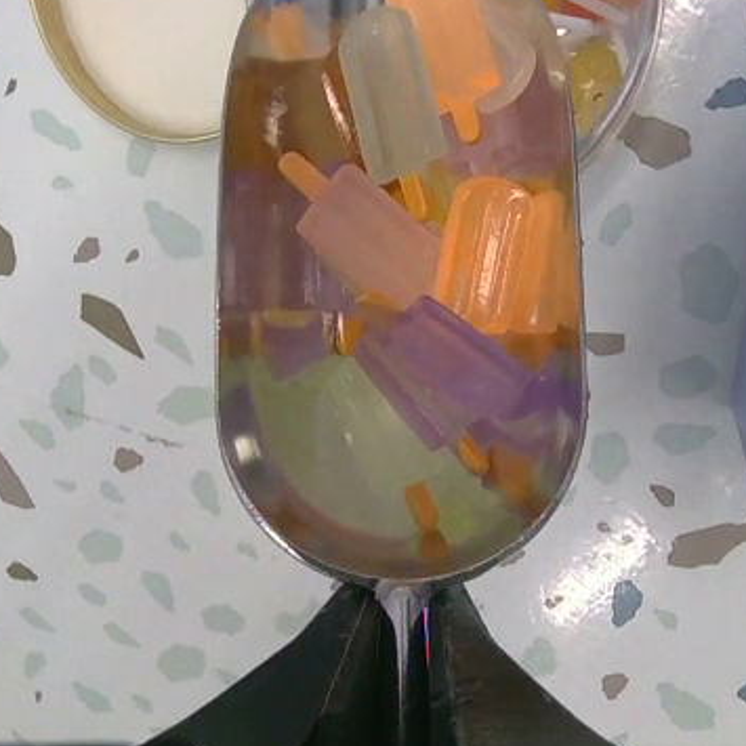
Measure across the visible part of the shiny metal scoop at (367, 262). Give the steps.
Physical size ≈ 5.5 cm
Endpoints: (219, 262), (578, 262)
Size in the image = 578 - 219 = 359 px
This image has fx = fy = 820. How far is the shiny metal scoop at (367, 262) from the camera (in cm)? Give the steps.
Depth = focal length * physical size / size in the image = 820 * 5.5 / 359 = 12.6 cm
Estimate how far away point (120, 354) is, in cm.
26.2
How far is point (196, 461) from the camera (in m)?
0.268
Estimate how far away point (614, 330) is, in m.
0.229
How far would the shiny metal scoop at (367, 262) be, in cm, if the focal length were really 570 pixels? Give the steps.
Depth = focal length * physical size / size in the image = 570 * 5.5 / 359 = 8.7 cm
